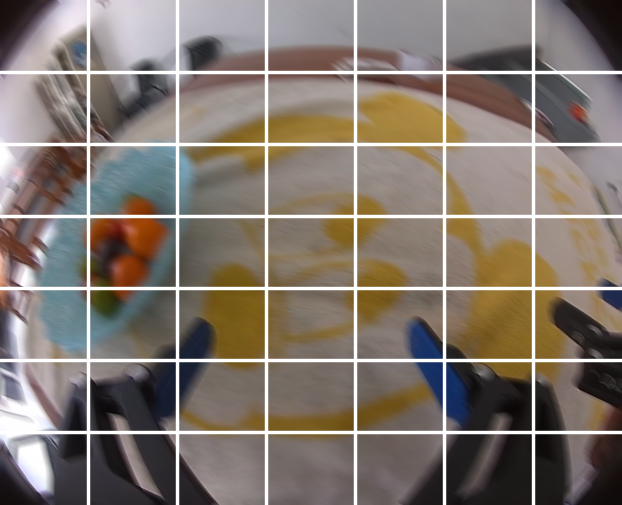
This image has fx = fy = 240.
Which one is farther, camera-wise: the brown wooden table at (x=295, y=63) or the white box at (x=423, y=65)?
the brown wooden table

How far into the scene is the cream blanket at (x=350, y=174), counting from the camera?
8.5 inches

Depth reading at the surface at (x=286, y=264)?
6.8 inches

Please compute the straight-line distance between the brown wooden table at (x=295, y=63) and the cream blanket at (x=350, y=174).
16.8 inches

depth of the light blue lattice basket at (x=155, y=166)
8.0 inches

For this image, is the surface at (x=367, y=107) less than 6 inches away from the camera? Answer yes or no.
no

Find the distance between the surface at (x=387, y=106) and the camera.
11.2 inches

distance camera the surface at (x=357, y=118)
10.5 inches

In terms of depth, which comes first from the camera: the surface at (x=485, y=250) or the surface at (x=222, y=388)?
the surface at (x=222, y=388)

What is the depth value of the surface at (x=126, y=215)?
6.7 inches

